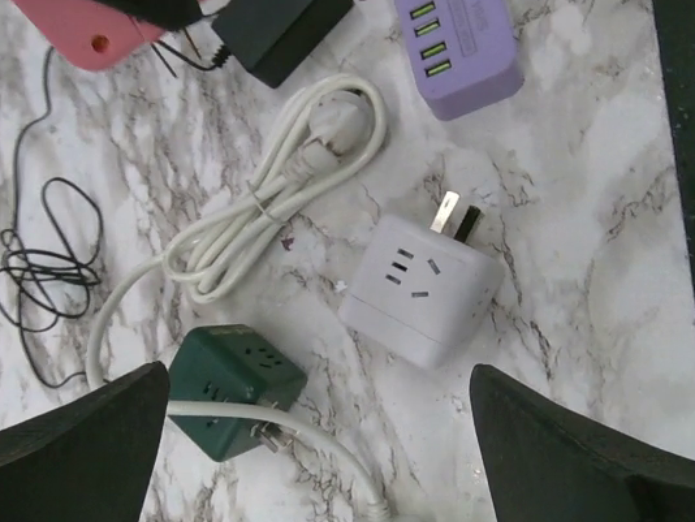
If a spotlight sweeping sideways lit the purple power strip first and then the boxy black power adapter near (268, 31), which way was it moving, right or left?
[a] left
[b] right
a
To move the purple power strip off the picture by the shortest route, should it be slid left or right?
[a] left
[b] right
b
Tapping the white cube-shaped socket adapter near (422, 289) on its left side as the camera sees it: will that move the white cube-shaped socket adapter near (422, 289) away from the boxy black power adapter near (268, 31)?
[a] yes
[b] no
a
In top-left-origin pixel coordinates, is the y of the purple power strip minus the y of the white cube-shaped socket adapter near (422, 289) negative or positive?
[a] positive
[b] negative
b
